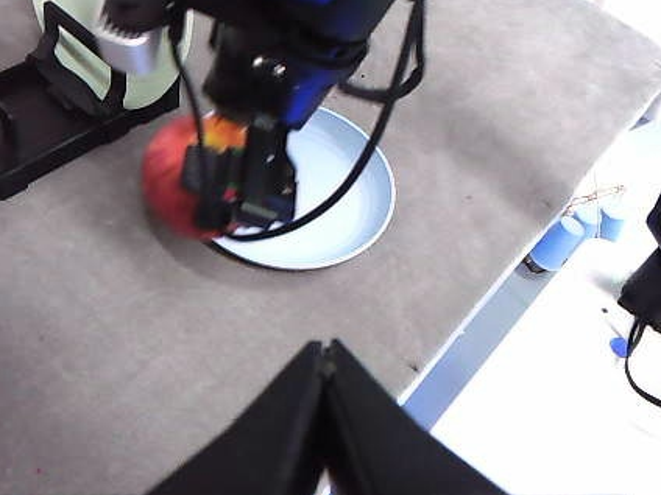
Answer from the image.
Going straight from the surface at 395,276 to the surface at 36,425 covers 30 cm.
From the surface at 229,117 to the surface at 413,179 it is 31 cm.
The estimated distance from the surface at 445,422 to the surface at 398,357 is 6 cm.
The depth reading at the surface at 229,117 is 40 cm.
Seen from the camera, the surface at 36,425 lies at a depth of 48 cm.
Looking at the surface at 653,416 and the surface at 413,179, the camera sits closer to the surface at 653,416.
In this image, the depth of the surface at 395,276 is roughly 61 cm.
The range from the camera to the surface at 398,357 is 56 cm.
